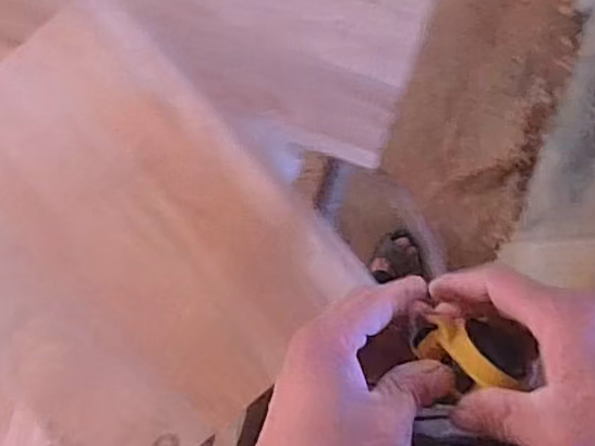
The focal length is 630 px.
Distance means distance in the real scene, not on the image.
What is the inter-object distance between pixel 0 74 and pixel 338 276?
32.1 centimetres

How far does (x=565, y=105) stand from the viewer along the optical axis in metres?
1.297

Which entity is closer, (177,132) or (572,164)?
(177,132)

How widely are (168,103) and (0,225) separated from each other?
6.73 inches

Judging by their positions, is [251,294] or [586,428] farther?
[251,294]

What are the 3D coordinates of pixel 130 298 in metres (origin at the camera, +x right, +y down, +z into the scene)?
(-0.139, 0.061, 0.519)

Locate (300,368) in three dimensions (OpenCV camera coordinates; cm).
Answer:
(0.0, 7.4, 33.8)

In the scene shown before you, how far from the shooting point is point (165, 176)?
0.503 m

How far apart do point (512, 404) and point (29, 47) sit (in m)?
0.428

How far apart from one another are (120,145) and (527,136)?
1090 millimetres

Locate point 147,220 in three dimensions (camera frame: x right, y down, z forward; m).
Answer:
(-0.123, -0.002, 0.510)

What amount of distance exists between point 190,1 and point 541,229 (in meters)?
0.800

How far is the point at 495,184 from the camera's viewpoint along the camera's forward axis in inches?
53.37

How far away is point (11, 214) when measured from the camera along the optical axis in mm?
498

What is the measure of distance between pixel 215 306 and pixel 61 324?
0.420 feet

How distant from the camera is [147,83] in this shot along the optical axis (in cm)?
49.3

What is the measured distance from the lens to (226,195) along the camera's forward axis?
50.5 cm

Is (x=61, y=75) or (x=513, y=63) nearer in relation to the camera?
(x=61, y=75)

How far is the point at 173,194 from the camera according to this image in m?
0.506

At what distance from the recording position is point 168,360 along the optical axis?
524 mm

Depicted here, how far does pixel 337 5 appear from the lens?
0.616m

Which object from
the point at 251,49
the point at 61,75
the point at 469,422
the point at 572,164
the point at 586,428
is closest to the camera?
the point at 586,428

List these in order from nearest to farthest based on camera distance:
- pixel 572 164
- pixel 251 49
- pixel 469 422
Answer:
pixel 469 422 → pixel 251 49 → pixel 572 164
